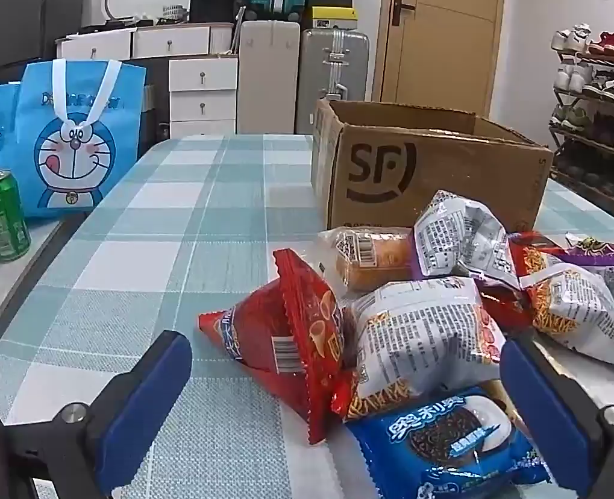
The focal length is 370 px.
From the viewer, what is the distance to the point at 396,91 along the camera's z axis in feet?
9.098

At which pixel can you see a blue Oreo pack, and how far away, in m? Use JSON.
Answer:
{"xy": [446, 452], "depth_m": 0.153}

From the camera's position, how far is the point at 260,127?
7.593 ft

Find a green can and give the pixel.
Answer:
(3, 214)

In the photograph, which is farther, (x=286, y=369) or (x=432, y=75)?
(x=432, y=75)

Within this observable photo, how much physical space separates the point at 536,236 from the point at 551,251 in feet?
0.138

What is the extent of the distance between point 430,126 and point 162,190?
1.366ft

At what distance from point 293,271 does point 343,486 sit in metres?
0.124

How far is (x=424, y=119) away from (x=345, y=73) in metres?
1.889

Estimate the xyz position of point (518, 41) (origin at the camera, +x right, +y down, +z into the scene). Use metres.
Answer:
(1.782, -1.775, 2.433)

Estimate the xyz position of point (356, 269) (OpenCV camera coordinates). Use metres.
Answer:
(0.041, 0.017, 0.308)

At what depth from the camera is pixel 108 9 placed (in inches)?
79.38

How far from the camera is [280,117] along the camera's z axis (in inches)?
90.32

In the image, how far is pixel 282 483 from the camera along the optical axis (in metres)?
0.174

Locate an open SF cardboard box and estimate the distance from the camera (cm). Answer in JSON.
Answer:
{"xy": [433, 167], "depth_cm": 35.1}

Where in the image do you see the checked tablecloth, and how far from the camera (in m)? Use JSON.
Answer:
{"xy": [211, 224], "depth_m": 0.436}

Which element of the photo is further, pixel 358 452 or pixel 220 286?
pixel 220 286

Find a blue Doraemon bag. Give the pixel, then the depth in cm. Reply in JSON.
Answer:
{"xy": [73, 139], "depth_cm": 61.0}

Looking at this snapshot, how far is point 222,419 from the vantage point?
0.210 m

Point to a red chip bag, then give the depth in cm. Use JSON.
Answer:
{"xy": [290, 332], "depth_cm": 19.8}

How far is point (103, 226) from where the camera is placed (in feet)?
1.361

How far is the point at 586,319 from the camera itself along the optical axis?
0.225 m

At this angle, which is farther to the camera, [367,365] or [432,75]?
[432,75]
